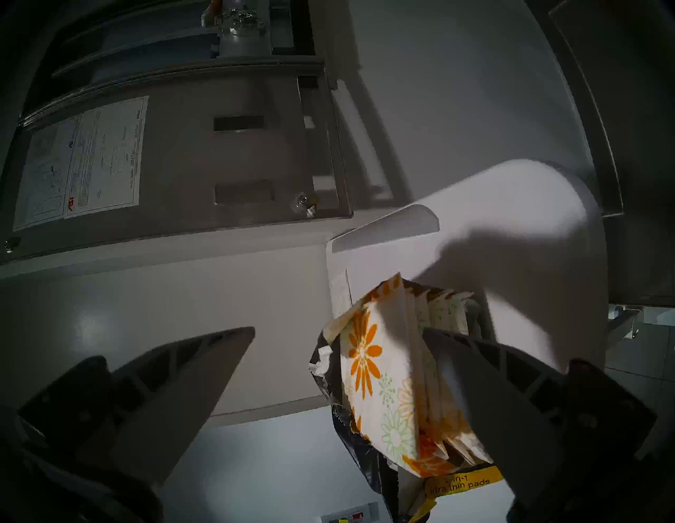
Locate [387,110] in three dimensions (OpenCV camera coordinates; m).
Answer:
(0.104, -0.315, 0.505)

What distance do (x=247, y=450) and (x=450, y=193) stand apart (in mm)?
2721

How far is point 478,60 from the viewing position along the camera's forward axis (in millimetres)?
566

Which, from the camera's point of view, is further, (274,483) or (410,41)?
(274,483)

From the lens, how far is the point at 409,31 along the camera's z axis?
52.7cm

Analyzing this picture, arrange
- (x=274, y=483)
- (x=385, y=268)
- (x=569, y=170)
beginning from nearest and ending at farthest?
(x=569, y=170) < (x=385, y=268) < (x=274, y=483)

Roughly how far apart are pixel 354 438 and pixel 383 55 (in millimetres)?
678

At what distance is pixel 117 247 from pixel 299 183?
28.8cm

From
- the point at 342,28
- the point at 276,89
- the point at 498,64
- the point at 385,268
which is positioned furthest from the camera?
the point at 498,64

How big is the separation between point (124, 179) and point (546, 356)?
51.7 cm

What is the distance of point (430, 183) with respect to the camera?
1.701 ft

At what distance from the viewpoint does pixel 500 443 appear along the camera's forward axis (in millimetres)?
63

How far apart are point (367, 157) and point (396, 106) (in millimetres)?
138

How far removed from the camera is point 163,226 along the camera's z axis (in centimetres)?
34.0

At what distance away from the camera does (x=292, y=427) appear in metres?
2.150

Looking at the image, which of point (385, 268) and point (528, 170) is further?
point (385, 268)

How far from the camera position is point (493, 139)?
0.559m

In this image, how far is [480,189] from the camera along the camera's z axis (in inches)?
6.30

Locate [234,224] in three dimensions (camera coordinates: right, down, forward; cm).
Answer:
(-14.7, -5.5, 36.0)

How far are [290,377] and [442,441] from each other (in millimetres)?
647

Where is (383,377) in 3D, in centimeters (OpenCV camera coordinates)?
(2.5, 6.0, 13.0)

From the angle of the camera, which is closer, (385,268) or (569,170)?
(569,170)

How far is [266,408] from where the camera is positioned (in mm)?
689
